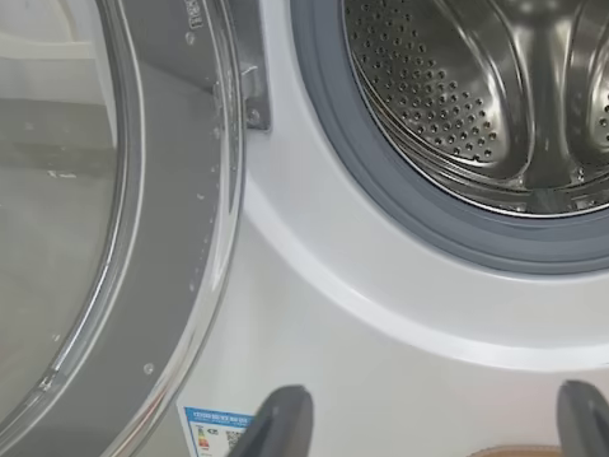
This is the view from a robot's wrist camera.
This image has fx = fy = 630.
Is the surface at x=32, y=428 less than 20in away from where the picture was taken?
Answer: yep
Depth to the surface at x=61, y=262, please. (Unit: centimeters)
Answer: Around 32.1cm.
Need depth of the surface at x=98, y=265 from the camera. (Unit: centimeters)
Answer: Approximately 33.0cm.
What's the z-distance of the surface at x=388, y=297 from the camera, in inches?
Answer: 19.0in.
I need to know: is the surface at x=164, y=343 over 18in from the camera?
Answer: nope
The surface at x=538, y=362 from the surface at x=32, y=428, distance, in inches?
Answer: It's about 13.5in.
